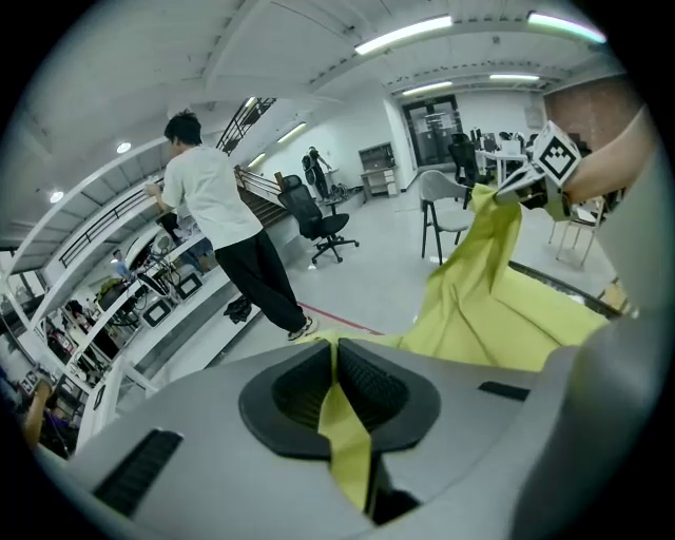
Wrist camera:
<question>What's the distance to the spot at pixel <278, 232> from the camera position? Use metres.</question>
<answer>3.09m</answer>
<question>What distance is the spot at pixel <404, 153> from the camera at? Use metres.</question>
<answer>3.54m</answer>
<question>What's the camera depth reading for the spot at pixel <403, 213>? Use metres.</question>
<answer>2.54m</answer>
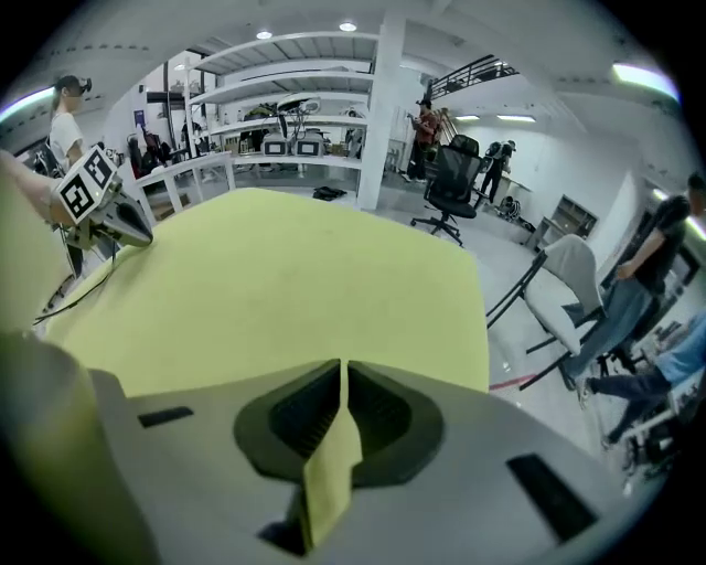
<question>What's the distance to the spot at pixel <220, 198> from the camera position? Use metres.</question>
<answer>0.35m</answer>
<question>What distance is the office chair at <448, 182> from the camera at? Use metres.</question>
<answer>1.51m</answer>
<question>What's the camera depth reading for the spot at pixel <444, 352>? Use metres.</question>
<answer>0.13m</answer>
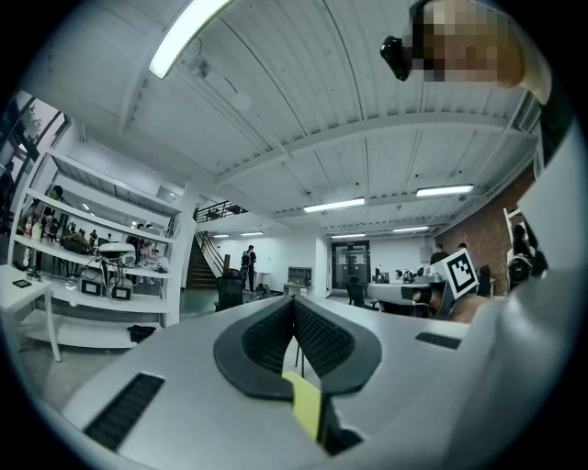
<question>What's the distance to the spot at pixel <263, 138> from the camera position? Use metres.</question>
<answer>1.63m</answer>
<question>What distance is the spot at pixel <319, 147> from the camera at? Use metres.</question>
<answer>1.50m</answer>
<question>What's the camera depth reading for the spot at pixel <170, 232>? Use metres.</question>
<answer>1.71m</answer>
